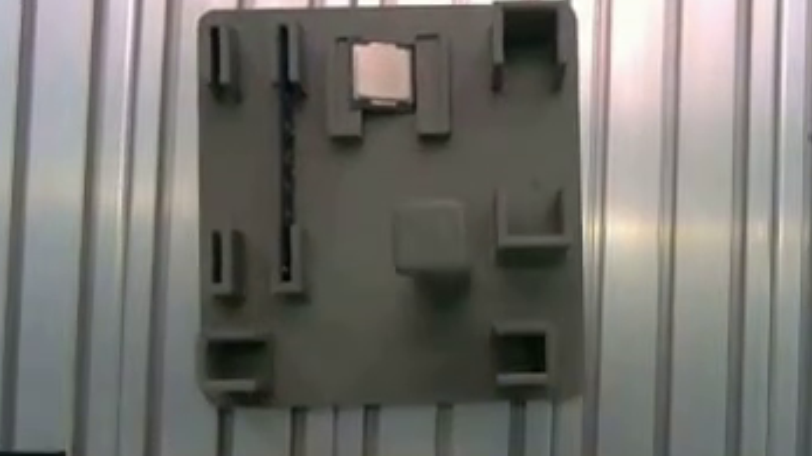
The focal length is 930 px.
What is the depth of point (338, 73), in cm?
49.9
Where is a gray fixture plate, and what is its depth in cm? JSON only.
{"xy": [443, 307], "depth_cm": 50.3}
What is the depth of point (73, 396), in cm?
50.7
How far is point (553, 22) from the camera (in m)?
0.49
